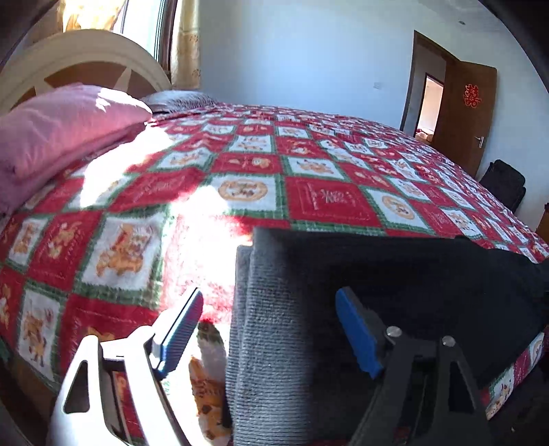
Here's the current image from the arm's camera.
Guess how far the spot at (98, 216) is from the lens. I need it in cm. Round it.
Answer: The camera is 16 centimeters from the spot at (98, 216).
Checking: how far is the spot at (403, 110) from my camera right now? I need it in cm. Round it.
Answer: Roughly 185 centimeters.
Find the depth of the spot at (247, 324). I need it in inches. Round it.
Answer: Roughly 4 inches.
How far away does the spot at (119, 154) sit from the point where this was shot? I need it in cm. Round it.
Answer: Maybe 31 centimeters.
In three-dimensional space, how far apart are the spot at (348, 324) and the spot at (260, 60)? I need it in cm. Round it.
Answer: I get 238 centimeters.
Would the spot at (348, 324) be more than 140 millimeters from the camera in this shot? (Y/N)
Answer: N.
